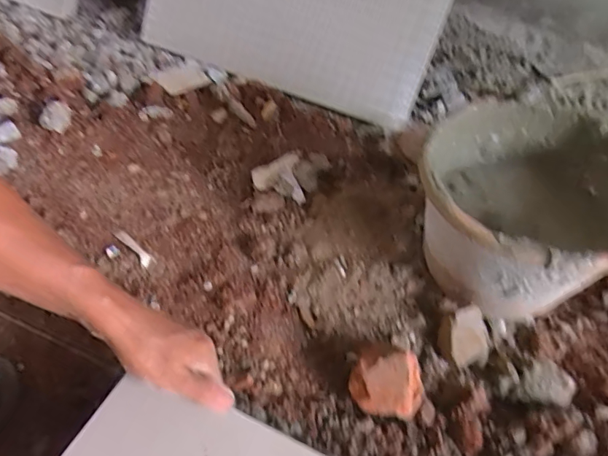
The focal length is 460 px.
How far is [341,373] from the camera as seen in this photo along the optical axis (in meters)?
0.539

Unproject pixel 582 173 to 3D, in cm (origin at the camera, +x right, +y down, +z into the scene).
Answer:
(36.9, -7.2, 59.9)

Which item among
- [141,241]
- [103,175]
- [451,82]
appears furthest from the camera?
[451,82]

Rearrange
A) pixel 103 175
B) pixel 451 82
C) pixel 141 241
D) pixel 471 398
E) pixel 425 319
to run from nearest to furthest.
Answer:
pixel 471 398 → pixel 425 319 → pixel 141 241 → pixel 103 175 → pixel 451 82

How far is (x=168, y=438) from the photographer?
1.236 ft

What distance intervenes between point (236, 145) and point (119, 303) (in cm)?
50.3

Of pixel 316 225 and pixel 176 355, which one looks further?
pixel 316 225

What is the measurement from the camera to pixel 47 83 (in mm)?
871

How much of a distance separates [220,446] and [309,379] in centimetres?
18.0

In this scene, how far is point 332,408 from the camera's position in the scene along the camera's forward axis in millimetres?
508

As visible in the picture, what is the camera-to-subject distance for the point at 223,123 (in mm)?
866

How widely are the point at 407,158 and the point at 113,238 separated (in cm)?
49.2

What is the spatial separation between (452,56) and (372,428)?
859mm

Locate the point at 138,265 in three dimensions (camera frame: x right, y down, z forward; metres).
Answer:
(-0.224, 0.051, 0.626)

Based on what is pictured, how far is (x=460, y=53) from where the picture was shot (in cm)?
102.2

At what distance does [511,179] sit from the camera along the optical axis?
0.641m

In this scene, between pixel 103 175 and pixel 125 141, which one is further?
pixel 125 141

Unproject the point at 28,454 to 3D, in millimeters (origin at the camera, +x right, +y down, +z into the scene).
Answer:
(-260, 214, 439)

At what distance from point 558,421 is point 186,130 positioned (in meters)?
0.717

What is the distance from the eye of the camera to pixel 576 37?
0.941 metres

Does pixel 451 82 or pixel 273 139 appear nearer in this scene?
pixel 273 139

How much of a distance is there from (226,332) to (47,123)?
1.578 feet

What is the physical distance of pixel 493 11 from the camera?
1001 mm
